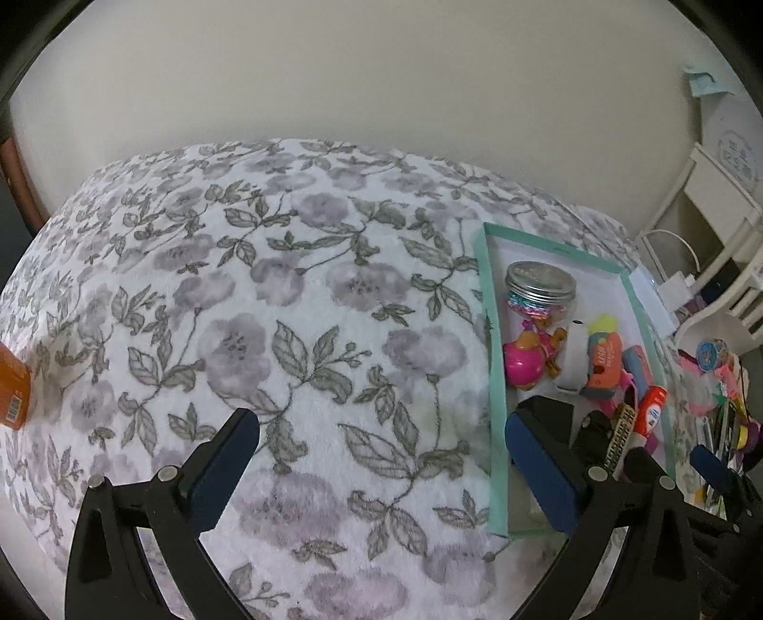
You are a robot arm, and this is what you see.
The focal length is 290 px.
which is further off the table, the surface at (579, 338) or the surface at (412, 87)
Of the surface at (579, 338) and the surface at (412, 87), the surface at (412, 87) is higher.
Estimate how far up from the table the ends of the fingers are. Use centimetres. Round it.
To bring its tips level with the table, the hand must descend 8cm.
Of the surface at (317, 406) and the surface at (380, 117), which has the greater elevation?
The one that's higher is the surface at (380, 117).
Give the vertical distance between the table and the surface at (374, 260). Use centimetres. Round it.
Measured up from the table, the surface at (374, 260) is at 0cm.
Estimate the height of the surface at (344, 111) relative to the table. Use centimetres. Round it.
The surface at (344, 111) is 5cm above the table.
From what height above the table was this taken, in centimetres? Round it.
The lens's height over the table is 21cm.
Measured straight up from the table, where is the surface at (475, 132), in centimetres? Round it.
Measured up from the table, the surface at (475, 132) is at 5cm.
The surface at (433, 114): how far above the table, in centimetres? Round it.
The surface at (433, 114) is 7cm above the table.
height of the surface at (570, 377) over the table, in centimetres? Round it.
Measured up from the table, the surface at (570, 377) is at 3cm.
